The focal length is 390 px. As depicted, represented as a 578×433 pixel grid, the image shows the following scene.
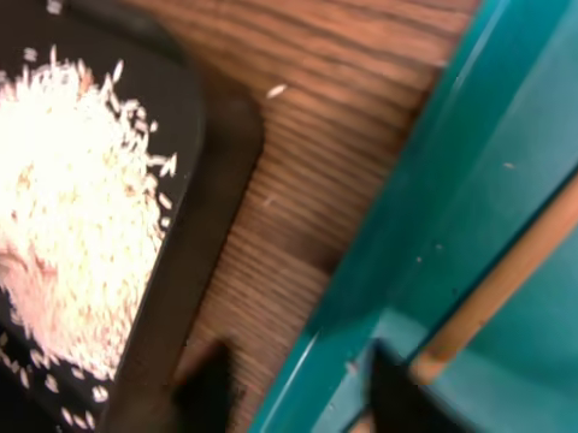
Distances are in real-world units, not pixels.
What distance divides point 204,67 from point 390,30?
62mm

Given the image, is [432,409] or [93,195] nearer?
[432,409]

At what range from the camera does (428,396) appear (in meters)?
0.064

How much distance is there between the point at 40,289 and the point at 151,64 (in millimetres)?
103

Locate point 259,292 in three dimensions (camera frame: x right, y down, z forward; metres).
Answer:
(-0.010, 0.026, 0.133)

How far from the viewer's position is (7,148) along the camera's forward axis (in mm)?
168

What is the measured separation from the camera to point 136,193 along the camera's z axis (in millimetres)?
143

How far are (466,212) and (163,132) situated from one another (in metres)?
0.102

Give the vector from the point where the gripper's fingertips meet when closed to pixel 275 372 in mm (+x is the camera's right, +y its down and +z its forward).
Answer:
(-7, 19, 39)

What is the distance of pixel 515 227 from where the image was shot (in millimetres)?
96

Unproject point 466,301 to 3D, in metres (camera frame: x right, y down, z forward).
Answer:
(0.048, 0.023, 0.103)

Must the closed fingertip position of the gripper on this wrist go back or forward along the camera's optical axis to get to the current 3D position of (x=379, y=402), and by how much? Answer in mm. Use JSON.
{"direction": "back", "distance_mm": 25}

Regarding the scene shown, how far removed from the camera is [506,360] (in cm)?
10.1

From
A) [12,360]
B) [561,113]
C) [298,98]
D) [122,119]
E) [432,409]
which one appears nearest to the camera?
[432,409]

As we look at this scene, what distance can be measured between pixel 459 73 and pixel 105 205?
4.94 inches

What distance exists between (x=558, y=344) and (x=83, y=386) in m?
0.179

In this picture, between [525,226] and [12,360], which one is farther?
[12,360]

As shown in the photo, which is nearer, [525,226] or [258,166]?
[525,226]

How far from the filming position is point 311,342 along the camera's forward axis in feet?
0.353

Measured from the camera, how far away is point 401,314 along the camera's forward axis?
11.1 cm

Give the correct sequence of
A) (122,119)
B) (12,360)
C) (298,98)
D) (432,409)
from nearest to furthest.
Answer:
(432,409)
(298,98)
(122,119)
(12,360)

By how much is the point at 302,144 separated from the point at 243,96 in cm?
2.6

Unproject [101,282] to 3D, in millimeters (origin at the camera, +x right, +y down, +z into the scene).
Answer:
(-72, 25, 152)

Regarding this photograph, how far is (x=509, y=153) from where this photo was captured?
0.313ft

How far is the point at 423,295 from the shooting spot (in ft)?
0.353

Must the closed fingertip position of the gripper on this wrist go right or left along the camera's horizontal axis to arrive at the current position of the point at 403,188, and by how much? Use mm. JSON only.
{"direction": "right", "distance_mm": 26}

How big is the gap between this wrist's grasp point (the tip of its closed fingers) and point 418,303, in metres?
0.038
